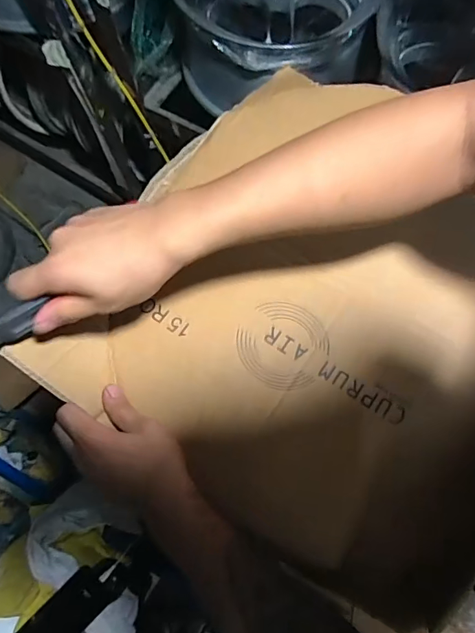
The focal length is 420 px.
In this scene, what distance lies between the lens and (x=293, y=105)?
53.9 cm

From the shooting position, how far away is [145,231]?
0.336m

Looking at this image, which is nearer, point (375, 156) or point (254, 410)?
point (375, 156)

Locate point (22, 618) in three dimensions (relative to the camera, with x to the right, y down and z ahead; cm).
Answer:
(-37.0, 52.7, 70.4)

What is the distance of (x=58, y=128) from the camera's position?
171.8 cm

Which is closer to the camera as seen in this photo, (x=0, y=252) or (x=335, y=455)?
(x=335, y=455)

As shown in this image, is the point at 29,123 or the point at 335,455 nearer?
the point at 335,455

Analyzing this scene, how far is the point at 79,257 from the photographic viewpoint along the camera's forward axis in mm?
337

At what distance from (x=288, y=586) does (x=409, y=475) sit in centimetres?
15.1

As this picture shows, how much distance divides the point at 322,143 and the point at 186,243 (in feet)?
0.410

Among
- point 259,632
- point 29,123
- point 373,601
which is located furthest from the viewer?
point 29,123

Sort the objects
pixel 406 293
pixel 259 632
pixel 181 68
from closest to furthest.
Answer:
pixel 259 632, pixel 406 293, pixel 181 68

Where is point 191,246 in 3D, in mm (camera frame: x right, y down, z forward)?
(-32, -49, 334)

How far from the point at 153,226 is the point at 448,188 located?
0.224 m

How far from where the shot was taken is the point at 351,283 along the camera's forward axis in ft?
1.466

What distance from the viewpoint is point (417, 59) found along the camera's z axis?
3.009 feet

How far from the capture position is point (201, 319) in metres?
0.446

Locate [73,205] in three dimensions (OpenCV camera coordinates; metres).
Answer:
(-0.708, -0.466, 2.029)

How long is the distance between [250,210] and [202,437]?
20.5 centimetres

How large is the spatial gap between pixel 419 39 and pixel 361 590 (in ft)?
3.318

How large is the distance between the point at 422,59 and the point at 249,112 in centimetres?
59.3

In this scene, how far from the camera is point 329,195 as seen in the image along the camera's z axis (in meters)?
0.331

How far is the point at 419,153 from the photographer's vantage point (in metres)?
0.311
